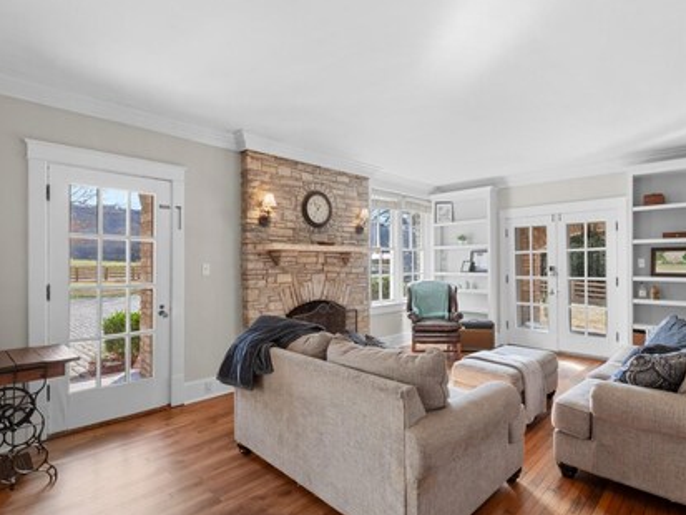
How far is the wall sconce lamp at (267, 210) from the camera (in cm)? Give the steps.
Opposite edges: (271, 192), (263, 227)
Actual size ~ 35.1 cm
Size in pixels = sqrt((271 - 263)**2 + (227 - 192)**2) = 36 px
Focal length ~ 430 px
Distance from the camera = focal length * actual size / size in pixels = 430 * 35.1 / 36 = 419.2 cm
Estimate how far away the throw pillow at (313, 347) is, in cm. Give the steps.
Opposite edges: (287, 346), (327, 357)
Actual size ~ 23.9 cm
Size in pixels = sqrt((327 - 287)**2 + (357 - 346)**2) = 41 px
Distance from the camera = focal length * actual size / size in pixels = 430 * 23.9 / 41 = 250.7 cm
